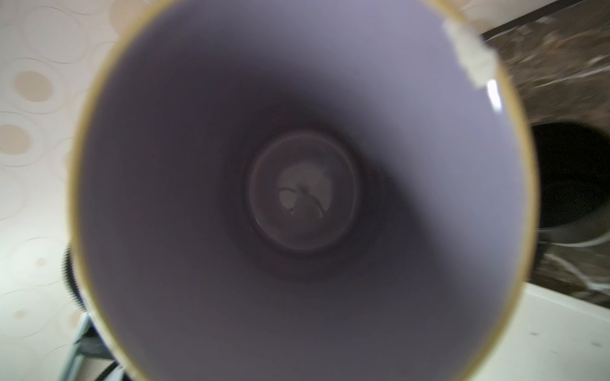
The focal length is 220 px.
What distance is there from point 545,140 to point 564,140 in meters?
0.011

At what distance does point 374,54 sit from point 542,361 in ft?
1.058

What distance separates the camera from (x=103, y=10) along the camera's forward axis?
1.662 feet

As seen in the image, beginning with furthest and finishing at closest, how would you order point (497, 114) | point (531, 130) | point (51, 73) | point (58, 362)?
point (58, 362)
point (51, 73)
point (531, 130)
point (497, 114)

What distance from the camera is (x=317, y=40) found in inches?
2.13

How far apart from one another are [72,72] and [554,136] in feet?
2.681

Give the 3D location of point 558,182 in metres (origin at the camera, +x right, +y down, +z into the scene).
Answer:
(0.263, -0.008, 0.234)

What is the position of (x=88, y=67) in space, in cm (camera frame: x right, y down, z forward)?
(-49.6, -26.3, 50.3)

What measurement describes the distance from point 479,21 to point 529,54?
0.405 feet

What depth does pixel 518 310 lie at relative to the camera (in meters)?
0.238

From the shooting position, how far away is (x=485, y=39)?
370mm

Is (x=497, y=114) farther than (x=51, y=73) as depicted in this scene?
No

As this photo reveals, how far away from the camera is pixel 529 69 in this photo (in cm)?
30.3

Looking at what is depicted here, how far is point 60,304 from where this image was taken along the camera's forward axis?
0.513 meters

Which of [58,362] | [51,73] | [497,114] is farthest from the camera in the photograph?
[58,362]

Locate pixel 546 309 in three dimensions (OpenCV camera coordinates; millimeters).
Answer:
(239, 110, 221)

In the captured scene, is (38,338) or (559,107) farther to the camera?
(38,338)

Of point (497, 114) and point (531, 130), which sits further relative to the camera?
point (531, 130)

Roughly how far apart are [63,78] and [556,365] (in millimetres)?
902

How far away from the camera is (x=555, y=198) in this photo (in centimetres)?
23.5

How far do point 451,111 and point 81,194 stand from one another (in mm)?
77

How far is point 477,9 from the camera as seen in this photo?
1.217 feet

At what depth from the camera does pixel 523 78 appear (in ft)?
1.002
